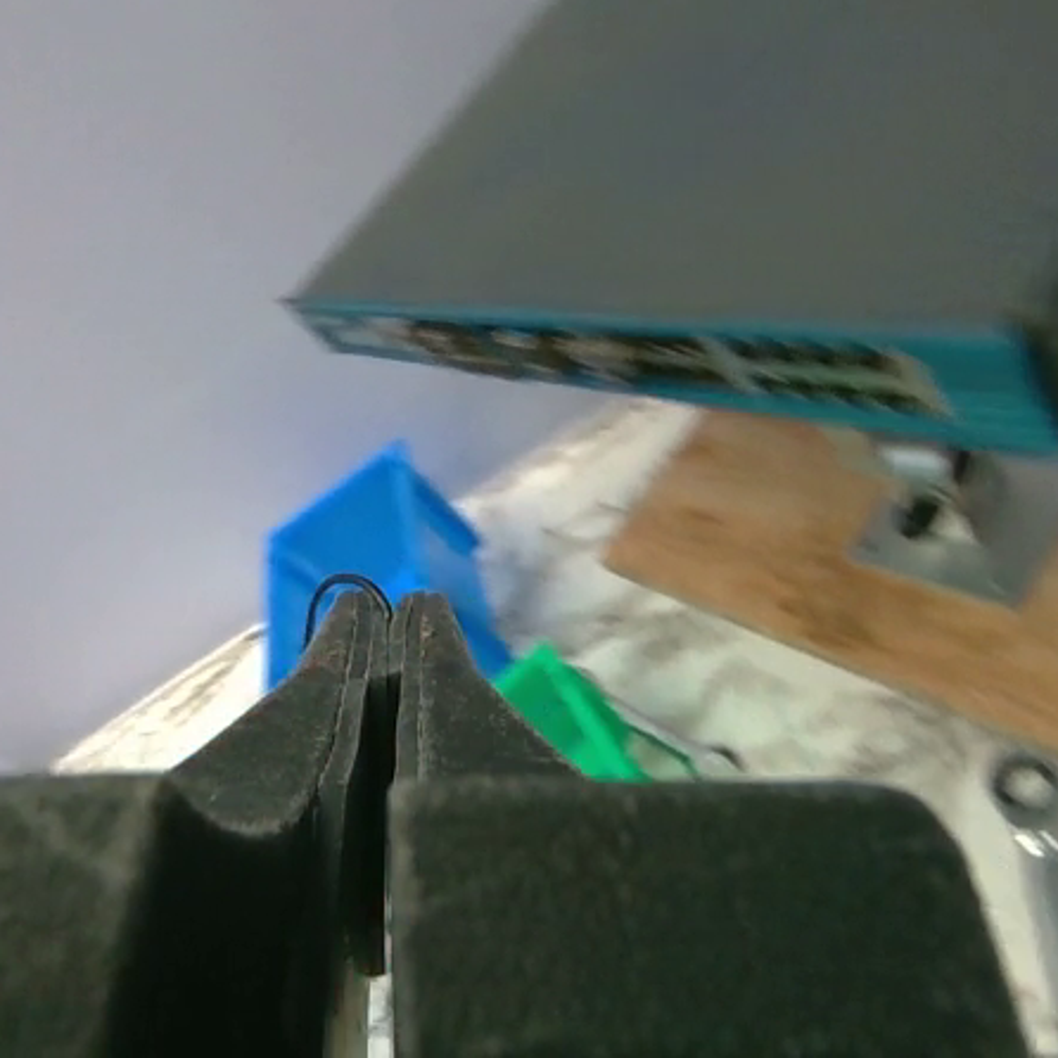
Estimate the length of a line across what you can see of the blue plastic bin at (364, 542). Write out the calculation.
True size ≈ 17.1 cm
Edges: (269, 569), (473, 558)
Size in pixels = sqrt((473 - 269)^2 + (569 - 558)^2) = 204 px
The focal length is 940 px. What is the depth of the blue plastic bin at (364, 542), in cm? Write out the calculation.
Distance = focal length * true size / size in pixels = 940 * 17.1 / 204 = 78.8 cm
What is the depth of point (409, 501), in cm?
70.3
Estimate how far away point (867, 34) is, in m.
0.307
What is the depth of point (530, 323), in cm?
34.2
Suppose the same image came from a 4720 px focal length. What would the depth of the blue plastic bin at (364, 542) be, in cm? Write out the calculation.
Distance = focal length * true size / size in pixels = 4720 * 17.1 / 204 = 395.6 cm
